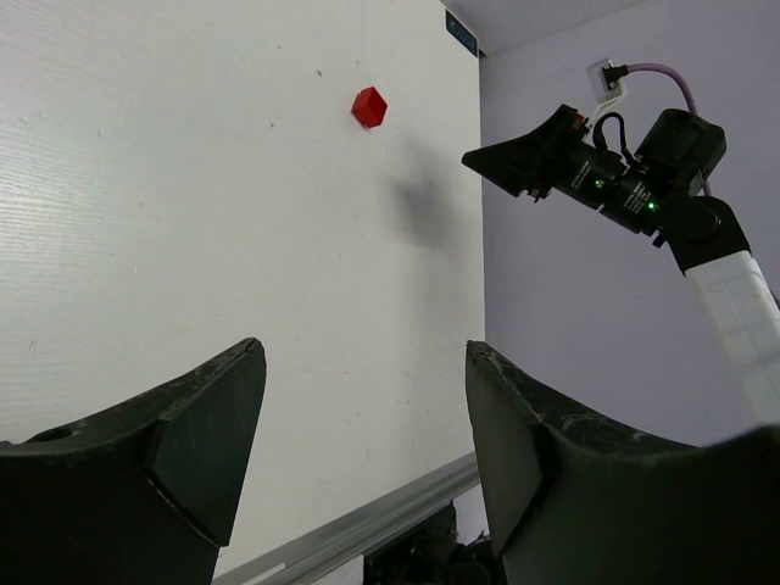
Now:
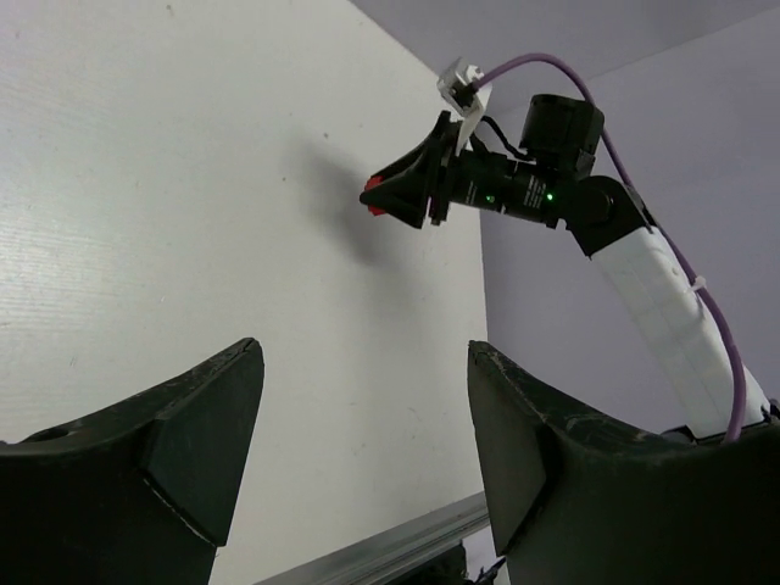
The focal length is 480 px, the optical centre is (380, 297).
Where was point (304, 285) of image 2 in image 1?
[295, 247]
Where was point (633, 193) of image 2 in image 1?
moved
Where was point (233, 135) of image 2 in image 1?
[212, 72]
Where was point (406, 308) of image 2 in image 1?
[403, 268]
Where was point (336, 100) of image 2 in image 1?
[331, 30]
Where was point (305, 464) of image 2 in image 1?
[297, 438]
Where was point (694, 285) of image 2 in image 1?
moved
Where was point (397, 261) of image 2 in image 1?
[396, 217]
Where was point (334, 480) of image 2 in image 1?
[327, 452]
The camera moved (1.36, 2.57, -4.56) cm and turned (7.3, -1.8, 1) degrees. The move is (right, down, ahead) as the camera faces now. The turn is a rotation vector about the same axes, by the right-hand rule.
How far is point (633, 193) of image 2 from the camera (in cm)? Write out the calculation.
Same point in image 1: it moved, so can't triangulate
Depth ≈ 43.3 cm
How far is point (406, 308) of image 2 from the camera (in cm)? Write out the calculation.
Same point in image 1: (403, 268)
Lens distortion: small
With the camera's turn undone = (403, 268) rotated by (-7.3, 1.8, -1) degrees = (418, 329)
Parallax in y = 329 − 308 = 21 px
Pixels from centre = 329 − 297 = 32 px
Depth = (focal length × move down − pixels from centre × move ahead) ÷ parallax = (480 × 2.57 − 32 × (-4.56)) ÷ 21 = (1233.6 − (-145.92)) ÷ 21 = 1379.52 ÷ 21 = 65.7 cm
